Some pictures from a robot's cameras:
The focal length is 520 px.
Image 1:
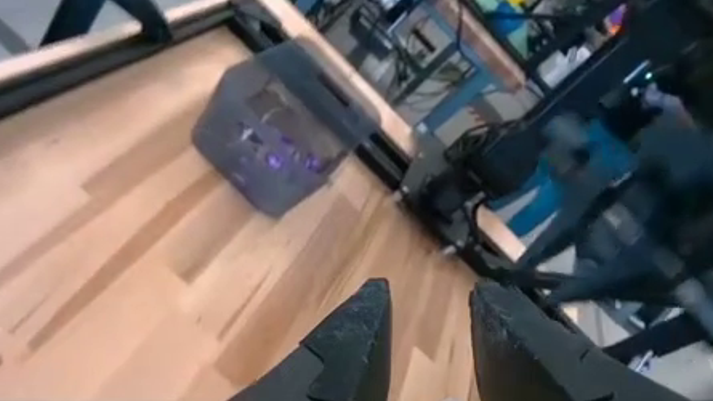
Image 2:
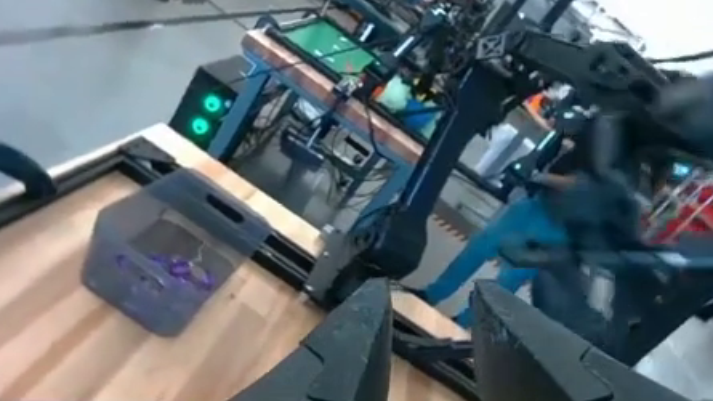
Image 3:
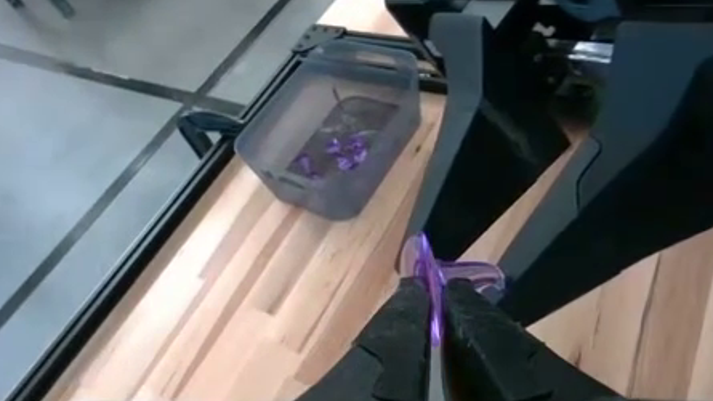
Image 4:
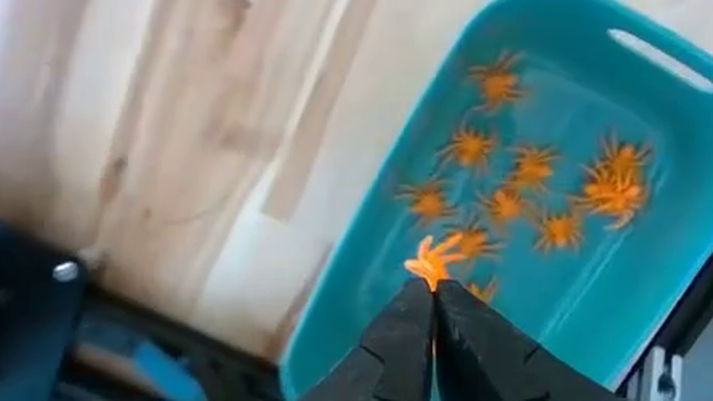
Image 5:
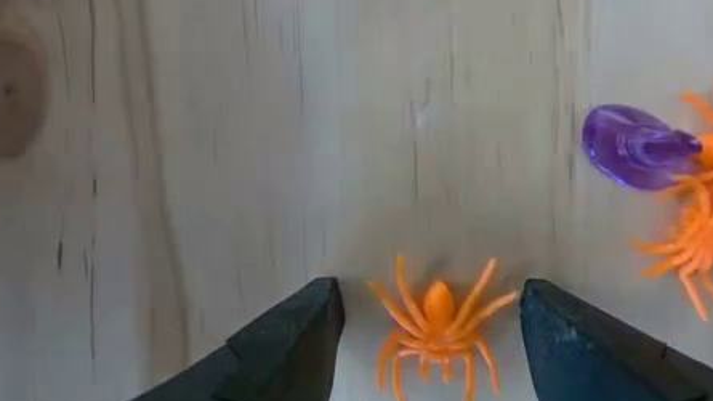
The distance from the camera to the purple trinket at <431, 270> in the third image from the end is 10.8 centimeters.
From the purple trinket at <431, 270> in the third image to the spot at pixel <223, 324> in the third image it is 45.9 centimeters.
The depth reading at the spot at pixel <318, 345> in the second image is 7.4 centimeters.
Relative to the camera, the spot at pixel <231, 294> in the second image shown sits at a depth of 66.9 centimeters.
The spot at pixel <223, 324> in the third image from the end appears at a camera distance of 52.8 centimeters.
